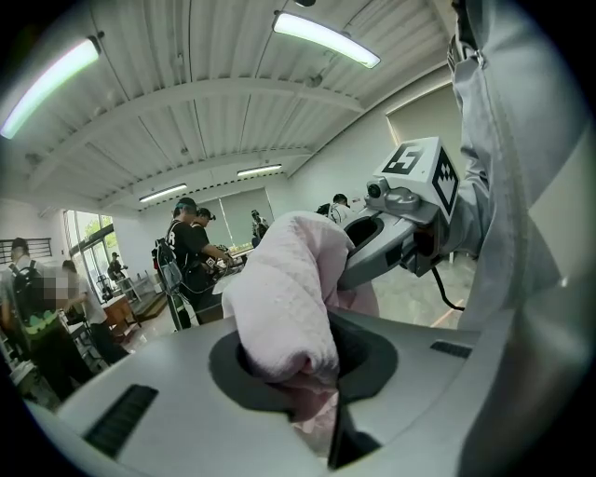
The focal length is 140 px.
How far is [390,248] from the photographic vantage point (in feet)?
0.353

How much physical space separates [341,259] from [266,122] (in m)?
2.872

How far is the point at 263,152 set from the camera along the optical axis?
301.4 cm

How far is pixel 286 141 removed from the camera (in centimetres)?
289.9

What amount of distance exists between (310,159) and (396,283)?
3896 millimetres

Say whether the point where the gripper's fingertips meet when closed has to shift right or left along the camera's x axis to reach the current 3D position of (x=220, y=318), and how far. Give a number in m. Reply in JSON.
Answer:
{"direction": "left", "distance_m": 0.516}

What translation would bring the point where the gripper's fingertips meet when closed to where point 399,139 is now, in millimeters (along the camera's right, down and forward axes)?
(1846, -1866, 1814)

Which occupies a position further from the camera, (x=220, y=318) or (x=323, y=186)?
(x=323, y=186)

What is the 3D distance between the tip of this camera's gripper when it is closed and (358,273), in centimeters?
5.0

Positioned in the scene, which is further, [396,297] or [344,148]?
[344,148]

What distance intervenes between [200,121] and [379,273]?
2.623 metres

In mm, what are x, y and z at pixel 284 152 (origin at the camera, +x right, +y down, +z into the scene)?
(-352, -2191, 3250)

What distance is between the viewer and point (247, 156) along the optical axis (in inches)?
113.17

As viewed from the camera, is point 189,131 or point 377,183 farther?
point 189,131

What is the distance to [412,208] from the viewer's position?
108 millimetres

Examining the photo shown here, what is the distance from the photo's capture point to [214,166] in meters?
2.596

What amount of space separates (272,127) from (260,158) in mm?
923

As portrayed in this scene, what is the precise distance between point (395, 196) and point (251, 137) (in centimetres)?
312.2

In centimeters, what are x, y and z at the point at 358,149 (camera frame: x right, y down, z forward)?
(130.6, -191.7, 260.7)

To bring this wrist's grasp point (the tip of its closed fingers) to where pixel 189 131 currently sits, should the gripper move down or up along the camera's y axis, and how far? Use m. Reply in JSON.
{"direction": "up", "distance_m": 1.678}

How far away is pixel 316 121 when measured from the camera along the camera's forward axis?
2354 mm

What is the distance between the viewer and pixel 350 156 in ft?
9.336

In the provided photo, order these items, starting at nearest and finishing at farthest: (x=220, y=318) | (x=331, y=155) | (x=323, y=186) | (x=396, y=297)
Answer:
1. (x=220, y=318)
2. (x=396, y=297)
3. (x=331, y=155)
4. (x=323, y=186)

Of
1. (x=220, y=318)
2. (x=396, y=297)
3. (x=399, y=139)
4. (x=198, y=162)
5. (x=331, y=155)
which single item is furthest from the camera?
(x=331, y=155)

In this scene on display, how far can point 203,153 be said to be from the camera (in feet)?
7.279

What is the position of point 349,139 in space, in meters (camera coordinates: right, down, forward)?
(1.148, -2.221, 2.672)

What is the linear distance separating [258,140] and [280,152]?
0.790 meters
